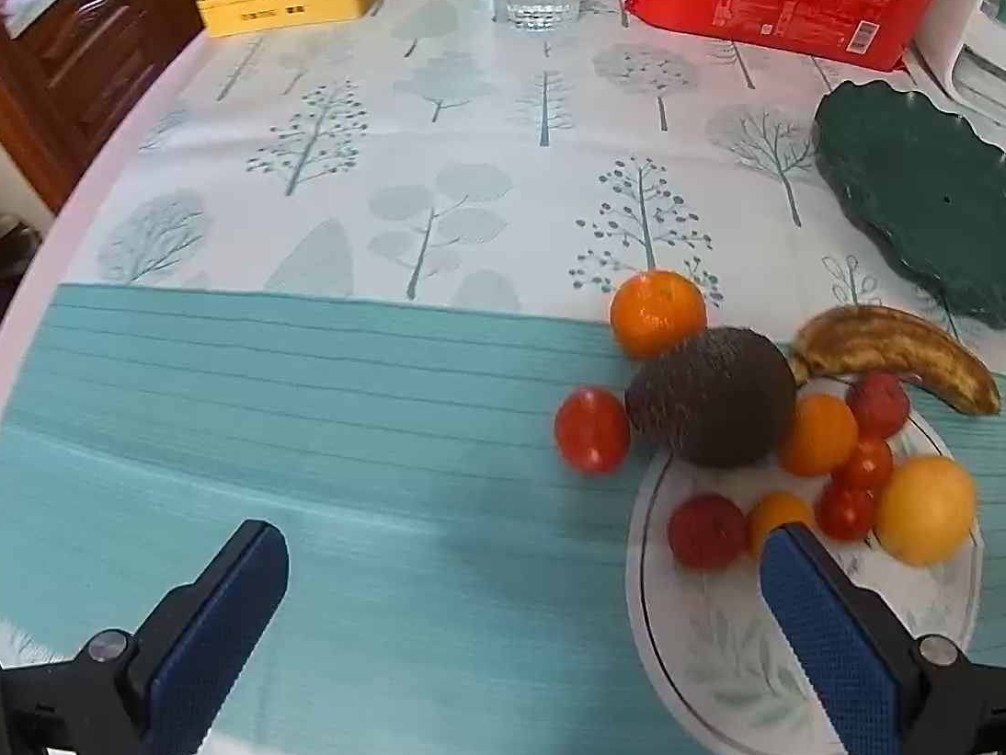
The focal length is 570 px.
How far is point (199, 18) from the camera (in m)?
1.277
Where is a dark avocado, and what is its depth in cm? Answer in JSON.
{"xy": [716, 401], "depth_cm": 21.0}
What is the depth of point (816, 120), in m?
0.339
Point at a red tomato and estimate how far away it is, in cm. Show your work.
Position in the image: (589, 426)
Edge pixels: (592, 386), (592, 474)
Apparent size = 474 - 386 = 88 px
Real size ≈ 3.7 cm
Distance from the camera = focal length * real size / apparent size = 570 * 3.7 / 88 = 24.0 cm
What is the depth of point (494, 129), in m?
0.358
